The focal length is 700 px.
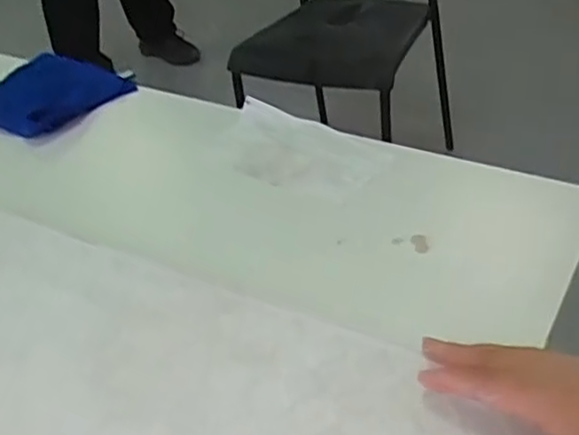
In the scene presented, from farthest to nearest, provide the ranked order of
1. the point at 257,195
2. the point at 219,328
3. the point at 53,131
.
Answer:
the point at 53,131
the point at 257,195
the point at 219,328

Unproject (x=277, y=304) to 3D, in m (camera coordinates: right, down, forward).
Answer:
(-0.008, 0.059, 0.478)

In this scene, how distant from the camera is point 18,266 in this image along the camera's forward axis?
1.786 feet

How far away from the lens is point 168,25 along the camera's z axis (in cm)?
260.8

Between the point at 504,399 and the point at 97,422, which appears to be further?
the point at 97,422

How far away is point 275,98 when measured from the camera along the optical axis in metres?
1.620

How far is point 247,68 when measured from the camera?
1.556 metres

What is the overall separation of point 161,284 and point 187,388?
98mm

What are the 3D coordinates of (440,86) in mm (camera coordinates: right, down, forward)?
(439, -381, 2000)

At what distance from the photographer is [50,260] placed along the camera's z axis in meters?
0.546

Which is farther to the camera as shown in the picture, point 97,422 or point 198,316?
point 198,316

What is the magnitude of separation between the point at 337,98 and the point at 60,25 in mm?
1239

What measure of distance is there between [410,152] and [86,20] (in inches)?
76.39

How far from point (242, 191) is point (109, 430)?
0.263 m

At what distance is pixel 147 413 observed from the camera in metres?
0.418

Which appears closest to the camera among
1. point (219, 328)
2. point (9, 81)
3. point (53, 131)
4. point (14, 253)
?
point (219, 328)

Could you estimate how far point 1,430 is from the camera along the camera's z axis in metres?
0.423

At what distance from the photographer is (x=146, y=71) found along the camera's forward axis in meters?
2.722

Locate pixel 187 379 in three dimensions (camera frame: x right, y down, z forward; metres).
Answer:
(-0.062, 0.099, 0.435)

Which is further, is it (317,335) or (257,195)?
(257,195)

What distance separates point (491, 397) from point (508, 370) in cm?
1.7

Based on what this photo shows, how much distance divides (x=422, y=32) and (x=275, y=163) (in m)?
1.284

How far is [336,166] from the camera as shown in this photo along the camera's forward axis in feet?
1.995
